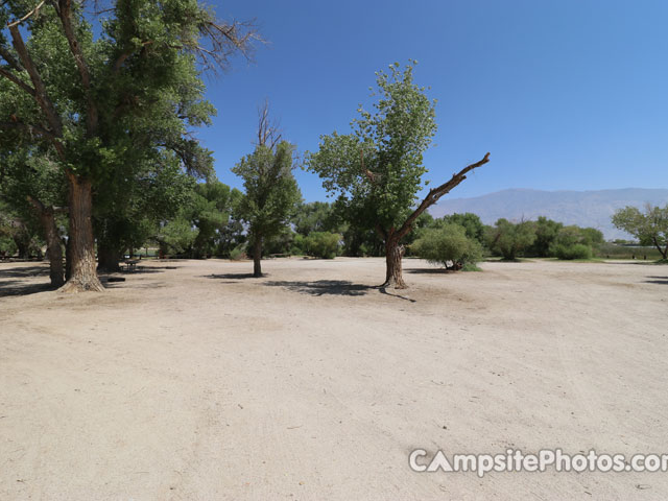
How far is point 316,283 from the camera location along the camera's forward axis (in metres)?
15.5

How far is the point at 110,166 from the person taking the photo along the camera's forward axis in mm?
10464

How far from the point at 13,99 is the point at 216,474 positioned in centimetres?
1465

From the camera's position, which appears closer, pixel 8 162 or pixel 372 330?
pixel 372 330

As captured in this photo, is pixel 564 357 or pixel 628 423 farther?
pixel 564 357

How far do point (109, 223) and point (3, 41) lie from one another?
987 cm

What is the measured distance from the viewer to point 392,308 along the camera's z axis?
9.23m

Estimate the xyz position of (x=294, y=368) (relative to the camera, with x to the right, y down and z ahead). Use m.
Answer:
(-0.55, 1.66, 4.39)

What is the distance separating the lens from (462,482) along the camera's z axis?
2333mm

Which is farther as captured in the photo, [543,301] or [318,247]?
[318,247]

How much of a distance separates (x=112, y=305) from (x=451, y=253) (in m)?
20.8

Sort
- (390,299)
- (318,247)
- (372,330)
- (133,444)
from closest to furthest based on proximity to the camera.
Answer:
(133,444)
(372,330)
(390,299)
(318,247)

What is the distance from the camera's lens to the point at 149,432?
9.05 feet

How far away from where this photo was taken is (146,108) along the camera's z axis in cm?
1147

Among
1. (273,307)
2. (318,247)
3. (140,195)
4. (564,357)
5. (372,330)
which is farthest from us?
(318,247)

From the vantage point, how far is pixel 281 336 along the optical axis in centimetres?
597

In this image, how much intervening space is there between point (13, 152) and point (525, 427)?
18177 millimetres

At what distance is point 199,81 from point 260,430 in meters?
14.5

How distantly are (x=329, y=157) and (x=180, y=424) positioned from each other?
38.3 ft

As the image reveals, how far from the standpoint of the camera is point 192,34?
11412 mm

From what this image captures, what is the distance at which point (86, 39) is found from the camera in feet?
39.4

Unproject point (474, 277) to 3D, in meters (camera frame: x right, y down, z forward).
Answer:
(8.53, 1.63, 19.14)

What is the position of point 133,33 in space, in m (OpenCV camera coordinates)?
(-6.67, -7.18, 10.39)
